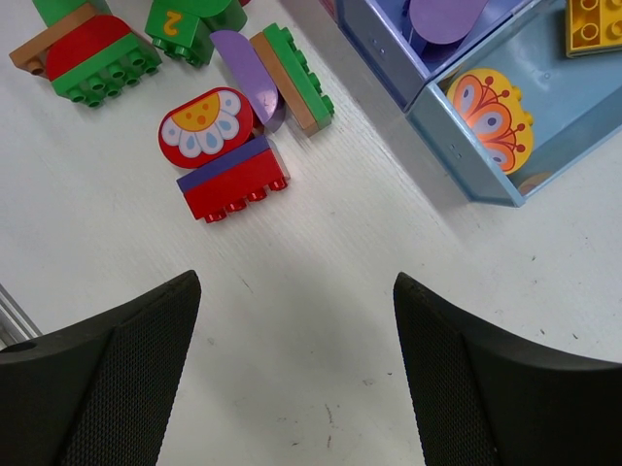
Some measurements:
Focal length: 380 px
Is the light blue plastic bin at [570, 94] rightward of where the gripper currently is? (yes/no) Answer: Yes.
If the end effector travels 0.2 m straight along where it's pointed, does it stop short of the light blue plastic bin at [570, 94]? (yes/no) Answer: No.
